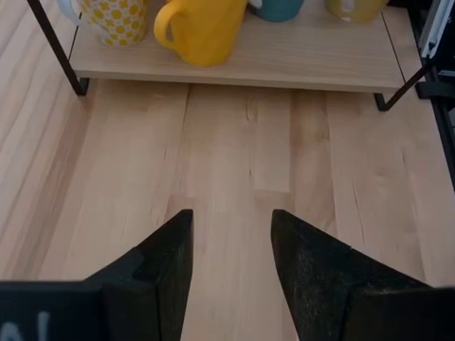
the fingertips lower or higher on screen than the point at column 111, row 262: Higher.
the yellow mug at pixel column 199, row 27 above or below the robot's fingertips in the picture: Above.
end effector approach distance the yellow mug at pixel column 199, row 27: 24 cm.
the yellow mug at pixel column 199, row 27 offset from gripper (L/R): Left 2 cm.
